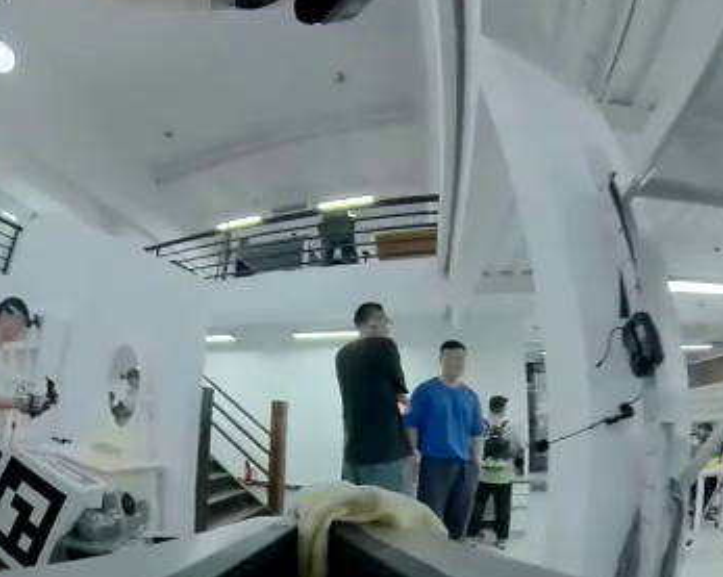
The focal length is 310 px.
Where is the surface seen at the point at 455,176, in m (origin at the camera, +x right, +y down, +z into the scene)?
(0.627, -0.759, 2.121)

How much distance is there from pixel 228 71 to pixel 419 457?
203.21 inches

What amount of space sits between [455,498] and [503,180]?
6.401 feet

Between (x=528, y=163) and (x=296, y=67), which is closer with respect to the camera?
(x=528, y=163)

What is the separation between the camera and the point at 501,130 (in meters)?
1.014

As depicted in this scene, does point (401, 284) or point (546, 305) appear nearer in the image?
point (546, 305)

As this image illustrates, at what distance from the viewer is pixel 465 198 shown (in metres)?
1.921

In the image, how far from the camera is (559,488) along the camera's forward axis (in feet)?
1.861

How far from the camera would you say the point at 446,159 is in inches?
77.89

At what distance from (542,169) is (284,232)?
3719 mm

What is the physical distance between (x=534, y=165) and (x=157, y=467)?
234.0 cm

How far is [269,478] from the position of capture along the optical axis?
2.760m

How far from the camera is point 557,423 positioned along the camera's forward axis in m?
0.634

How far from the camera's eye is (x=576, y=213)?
66.8 centimetres

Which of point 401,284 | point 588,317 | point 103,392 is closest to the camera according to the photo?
point 588,317

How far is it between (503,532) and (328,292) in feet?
10.942

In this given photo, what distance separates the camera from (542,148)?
0.754 m

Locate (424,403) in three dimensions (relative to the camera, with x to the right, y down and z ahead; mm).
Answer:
(427, 738, 1973)

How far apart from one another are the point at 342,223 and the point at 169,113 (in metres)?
3.411

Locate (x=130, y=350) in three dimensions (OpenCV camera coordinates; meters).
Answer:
(-1.704, 0.398, 1.920)

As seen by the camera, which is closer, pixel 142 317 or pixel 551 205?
pixel 551 205

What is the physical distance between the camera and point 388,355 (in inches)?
63.76

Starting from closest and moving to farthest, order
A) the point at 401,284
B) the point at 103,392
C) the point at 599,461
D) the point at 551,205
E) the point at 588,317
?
the point at 599,461
the point at 588,317
the point at 551,205
the point at 103,392
the point at 401,284
